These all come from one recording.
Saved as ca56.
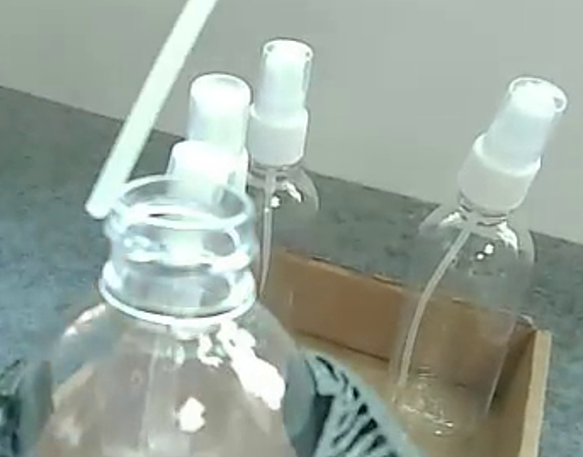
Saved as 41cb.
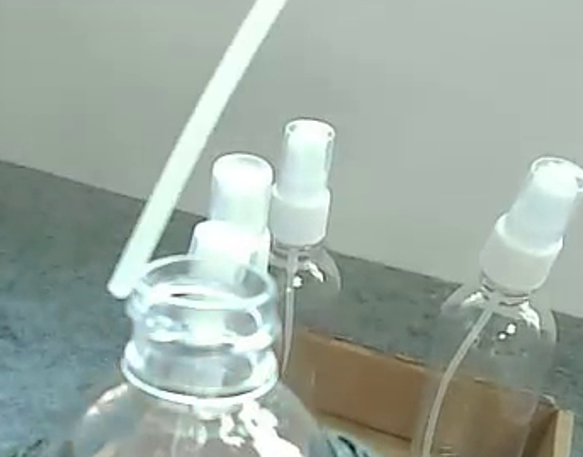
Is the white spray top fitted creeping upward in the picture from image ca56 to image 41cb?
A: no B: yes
A: no
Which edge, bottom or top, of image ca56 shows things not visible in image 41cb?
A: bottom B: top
A: bottom
